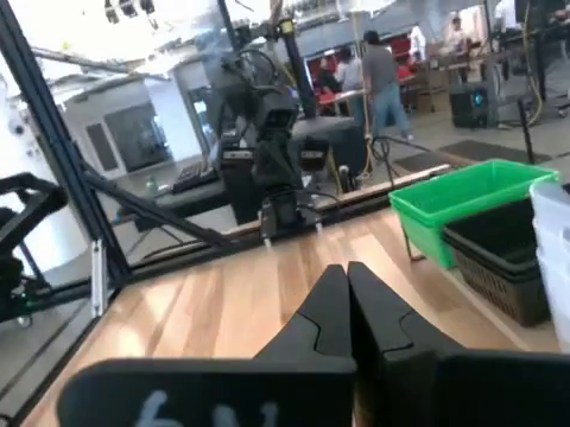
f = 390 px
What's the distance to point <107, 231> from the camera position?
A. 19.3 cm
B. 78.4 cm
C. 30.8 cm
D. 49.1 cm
B
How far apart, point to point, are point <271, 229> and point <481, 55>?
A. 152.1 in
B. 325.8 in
A
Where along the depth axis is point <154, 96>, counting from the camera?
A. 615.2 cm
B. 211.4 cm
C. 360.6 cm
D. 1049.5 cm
C
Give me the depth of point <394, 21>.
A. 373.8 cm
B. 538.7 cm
A
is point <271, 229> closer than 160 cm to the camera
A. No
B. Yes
B
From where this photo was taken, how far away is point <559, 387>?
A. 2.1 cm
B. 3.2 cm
B
